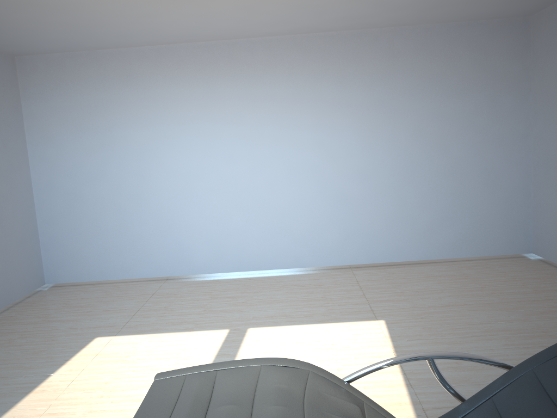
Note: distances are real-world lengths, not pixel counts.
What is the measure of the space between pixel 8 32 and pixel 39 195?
6.87 ft

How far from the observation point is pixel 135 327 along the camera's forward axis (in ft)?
15.0

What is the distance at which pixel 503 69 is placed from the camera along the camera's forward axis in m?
5.86

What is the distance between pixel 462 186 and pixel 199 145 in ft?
10.9

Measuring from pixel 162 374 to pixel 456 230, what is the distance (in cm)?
497

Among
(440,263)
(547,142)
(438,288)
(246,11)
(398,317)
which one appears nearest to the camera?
(398,317)

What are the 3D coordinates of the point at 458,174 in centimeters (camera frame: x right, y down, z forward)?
(225, -43, 602)

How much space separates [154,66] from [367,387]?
456cm

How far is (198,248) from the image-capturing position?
20.4ft

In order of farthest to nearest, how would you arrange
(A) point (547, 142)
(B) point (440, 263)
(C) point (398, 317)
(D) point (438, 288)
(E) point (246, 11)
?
(B) point (440, 263) > (A) point (547, 142) > (D) point (438, 288) > (E) point (246, 11) > (C) point (398, 317)

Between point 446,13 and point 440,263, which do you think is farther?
point 440,263

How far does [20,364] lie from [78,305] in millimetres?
1542

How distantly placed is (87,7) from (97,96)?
1845mm

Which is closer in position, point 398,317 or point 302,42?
point 398,317

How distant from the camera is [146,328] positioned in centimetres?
452

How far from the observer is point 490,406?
6.33 feet

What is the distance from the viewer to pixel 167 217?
617 centimetres

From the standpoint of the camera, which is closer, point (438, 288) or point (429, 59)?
point (438, 288)

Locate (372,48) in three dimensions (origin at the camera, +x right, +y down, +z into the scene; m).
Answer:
(1.15, -1.95, 5.86)

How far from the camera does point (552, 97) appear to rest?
5.43m

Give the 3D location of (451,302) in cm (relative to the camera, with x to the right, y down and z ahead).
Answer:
(166, 90, 463)

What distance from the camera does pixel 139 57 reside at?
19.4ft

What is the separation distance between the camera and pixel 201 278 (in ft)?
20.4
